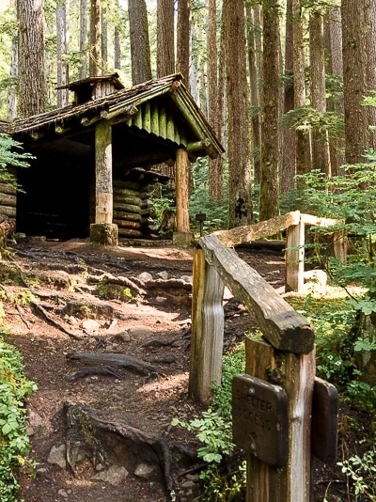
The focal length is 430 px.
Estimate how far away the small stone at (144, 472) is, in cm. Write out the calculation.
Edges: (133, 473), (155, 473)
Physical size: about 15.8 cm
Size in the image = 155 - 133 = 22 px
Distance = focal length * physical size / size in the image = 430 * 15.8 / 22 = 308.8 cm
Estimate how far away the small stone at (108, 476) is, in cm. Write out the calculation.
Edges: (96, 480), (123, 466)
Physical size: about 21.6 cm
Size in the image = sqrt((123 - 96)^2 + (480 - 466)^2) = 30 px
Distance = focal length * physical size / size in the image = 430 * 21.6 / 30 = 309.6 cm
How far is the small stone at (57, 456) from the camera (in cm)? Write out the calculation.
Edges: (61, 444), (61, 468)
Physical size: about 17.9 cm
Size in the image = 468 - 444 = 24 px
Distance = focal length * physical size / size in the image = 430 * 17.9 / 24 = 320.7 cm
